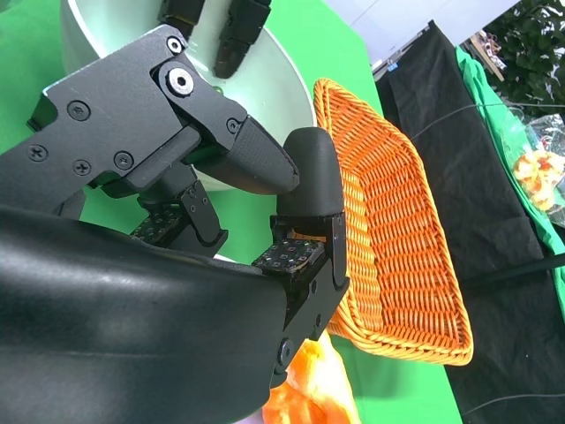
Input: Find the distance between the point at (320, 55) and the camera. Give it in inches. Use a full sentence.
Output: Relative to the camera, the point at (320, 55) sits at a depth of 24.0 inches.
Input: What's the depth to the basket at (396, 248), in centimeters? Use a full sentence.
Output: The basket at (396, 248) is at a depth of 42.3 centimeters.
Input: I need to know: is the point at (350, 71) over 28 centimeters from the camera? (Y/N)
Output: Y.
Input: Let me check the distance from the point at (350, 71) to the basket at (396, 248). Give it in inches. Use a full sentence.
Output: The segment joining the point at (350, 71) and the basket at (396, 248) has a length of 15.8 inches.
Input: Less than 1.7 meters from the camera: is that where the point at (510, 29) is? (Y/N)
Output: N.
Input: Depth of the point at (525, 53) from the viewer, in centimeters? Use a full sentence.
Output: The depth of the point at (525, 53) is 345.8 centimeters.
